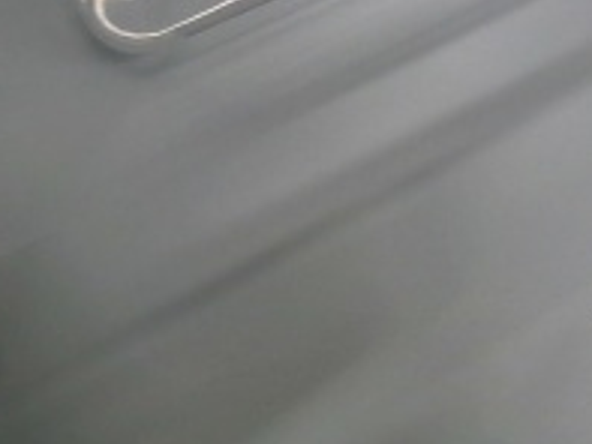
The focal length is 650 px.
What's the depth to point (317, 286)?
Roughly 4.6 inches from the viewpoint.
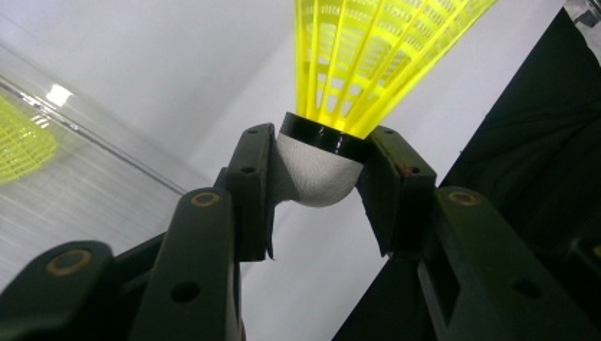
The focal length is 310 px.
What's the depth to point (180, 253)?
Roughly 2.3 inches from the viewpoint.
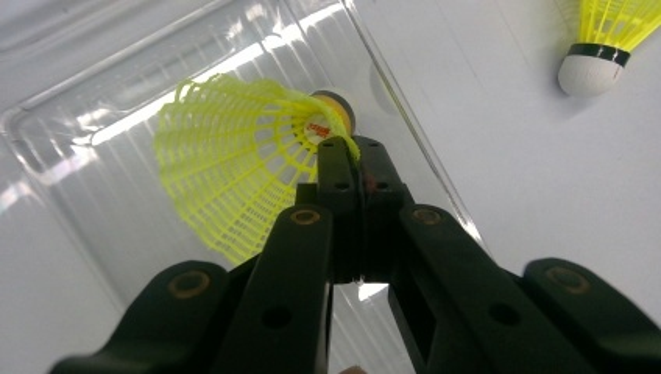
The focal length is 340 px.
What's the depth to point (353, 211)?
Roughly 3.4 inches from the viewpoint.
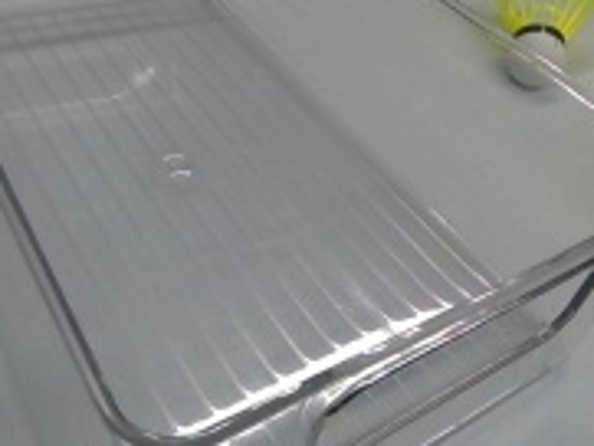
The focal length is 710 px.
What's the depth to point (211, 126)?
Roughly 11.1 inches from the viewpoint.
